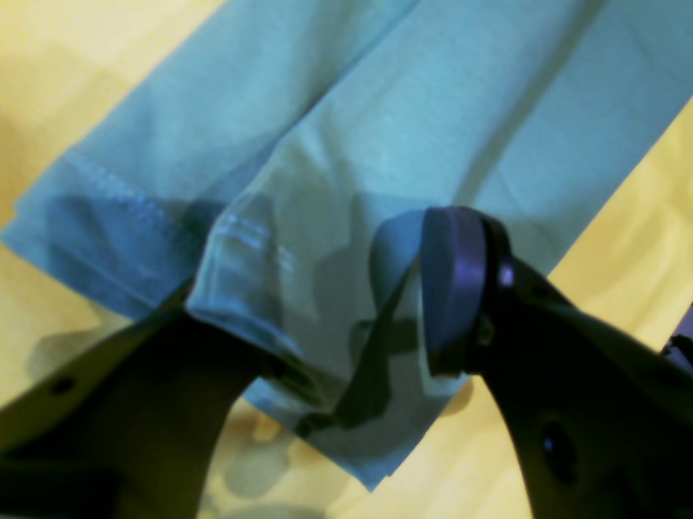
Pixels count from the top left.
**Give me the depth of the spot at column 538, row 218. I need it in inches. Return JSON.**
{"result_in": 6.3}

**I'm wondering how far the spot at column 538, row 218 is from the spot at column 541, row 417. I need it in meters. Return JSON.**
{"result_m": 0.107}

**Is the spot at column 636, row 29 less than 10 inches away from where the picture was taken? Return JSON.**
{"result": true}

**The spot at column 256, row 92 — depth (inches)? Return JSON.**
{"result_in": 4.6}

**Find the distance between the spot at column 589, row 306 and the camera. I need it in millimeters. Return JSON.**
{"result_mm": 180}

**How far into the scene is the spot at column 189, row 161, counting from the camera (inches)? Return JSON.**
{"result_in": 4.5}

